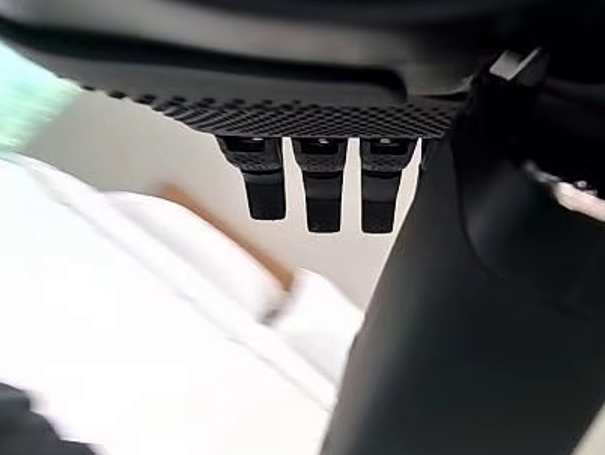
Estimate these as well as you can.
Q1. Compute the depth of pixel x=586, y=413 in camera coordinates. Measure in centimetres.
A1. 5.8 centimetres

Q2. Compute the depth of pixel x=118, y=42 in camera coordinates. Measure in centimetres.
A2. 6.4 centimetres

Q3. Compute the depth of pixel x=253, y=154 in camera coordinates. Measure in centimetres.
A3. 14.9 centimetres

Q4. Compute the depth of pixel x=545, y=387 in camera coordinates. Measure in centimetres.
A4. 5.8 centimetres

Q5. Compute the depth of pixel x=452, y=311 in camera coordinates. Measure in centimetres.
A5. 6.1 centimetres

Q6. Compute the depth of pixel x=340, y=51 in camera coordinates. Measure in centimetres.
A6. 6.0 centimetres

